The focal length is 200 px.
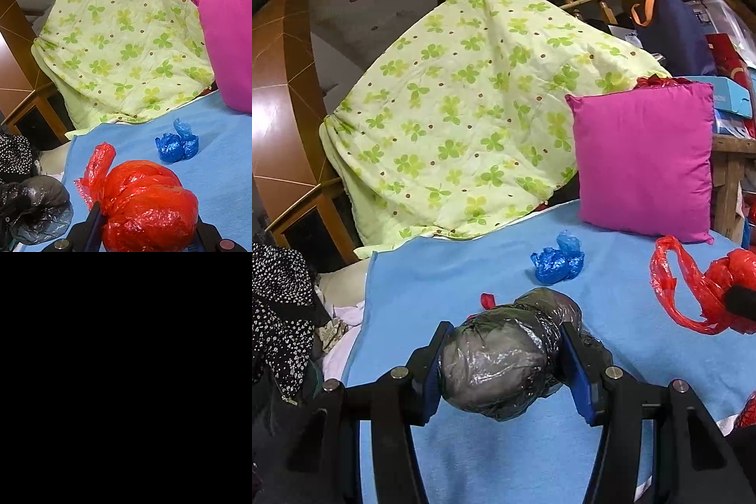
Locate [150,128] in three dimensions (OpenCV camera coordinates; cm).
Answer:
(9.4, 1.0, 77.7)

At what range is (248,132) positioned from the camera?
0.401 meters

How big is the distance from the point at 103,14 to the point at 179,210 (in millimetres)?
1218

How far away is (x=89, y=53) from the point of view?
114.0 cm

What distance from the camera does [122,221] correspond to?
0.081 metres

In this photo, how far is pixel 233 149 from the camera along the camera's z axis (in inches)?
15.18

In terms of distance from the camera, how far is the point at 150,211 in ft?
0.253

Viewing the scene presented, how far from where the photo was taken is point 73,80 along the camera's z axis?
1134 millimetres

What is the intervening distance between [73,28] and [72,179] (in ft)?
3.014

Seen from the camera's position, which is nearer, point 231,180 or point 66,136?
point 231,180

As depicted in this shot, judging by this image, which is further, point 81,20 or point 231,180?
point 81,20

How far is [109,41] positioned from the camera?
1.094m

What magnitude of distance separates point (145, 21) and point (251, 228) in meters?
1.084

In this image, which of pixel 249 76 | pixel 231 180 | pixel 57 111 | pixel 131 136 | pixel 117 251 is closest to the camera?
pixel 117 251

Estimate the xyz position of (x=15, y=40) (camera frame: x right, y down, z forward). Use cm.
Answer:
(-75.6, -60.5, 112.2)

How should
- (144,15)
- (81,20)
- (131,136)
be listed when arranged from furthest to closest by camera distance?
(81,20) → (144,15) → (131,136)

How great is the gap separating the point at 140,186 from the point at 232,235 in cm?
22.9

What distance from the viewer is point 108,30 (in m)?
1.079

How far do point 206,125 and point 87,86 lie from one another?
757mm

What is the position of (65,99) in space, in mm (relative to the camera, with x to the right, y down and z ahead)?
(-402, -185, 1283)

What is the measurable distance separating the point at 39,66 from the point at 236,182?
134.1 centimetres

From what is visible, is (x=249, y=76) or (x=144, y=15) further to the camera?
(x=144, y=15)

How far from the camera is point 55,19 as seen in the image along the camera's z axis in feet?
3.768
